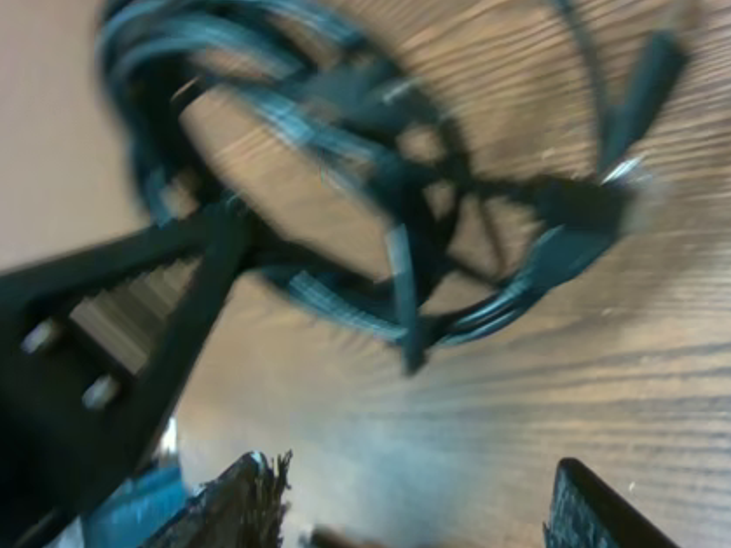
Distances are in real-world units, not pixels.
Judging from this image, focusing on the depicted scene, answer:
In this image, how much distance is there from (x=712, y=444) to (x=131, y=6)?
0.821 feet

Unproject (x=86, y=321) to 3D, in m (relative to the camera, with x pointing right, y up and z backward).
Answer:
(-0.075, -0.013, -0.162)

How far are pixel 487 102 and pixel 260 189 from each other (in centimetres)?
27.8

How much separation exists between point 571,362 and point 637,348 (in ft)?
0.123

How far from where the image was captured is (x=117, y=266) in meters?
0.164

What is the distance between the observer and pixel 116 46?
0.151 meters

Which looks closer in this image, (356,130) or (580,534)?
(580,534)

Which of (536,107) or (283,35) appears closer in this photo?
(283,35)

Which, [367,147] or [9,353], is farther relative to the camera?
[9,353]

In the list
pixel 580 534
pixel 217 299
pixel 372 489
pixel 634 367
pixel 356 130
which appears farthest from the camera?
pixel 372 489

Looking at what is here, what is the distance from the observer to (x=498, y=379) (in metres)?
0.313

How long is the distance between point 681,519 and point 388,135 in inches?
8.87

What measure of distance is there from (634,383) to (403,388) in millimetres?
174

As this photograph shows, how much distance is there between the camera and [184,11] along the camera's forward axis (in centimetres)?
12.5

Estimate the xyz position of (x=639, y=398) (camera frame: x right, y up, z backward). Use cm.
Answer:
(12.4, -5.6, -24.3)

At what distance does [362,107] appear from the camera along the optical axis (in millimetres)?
111

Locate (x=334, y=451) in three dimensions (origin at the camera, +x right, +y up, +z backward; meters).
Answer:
(-0.025, -0.149, -0.479)

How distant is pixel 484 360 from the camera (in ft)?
1.050

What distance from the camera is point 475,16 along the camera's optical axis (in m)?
0.291

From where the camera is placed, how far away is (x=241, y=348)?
613 mm

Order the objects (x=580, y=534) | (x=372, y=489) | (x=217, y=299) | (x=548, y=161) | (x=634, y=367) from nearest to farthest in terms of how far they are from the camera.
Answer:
(x=580, y=534) < (x=217, y=299) < (x=634, y=367) < (x=548, y=161) < (x=372, y=489)

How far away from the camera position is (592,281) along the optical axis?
25.6cm

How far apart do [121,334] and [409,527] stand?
0.309 metres
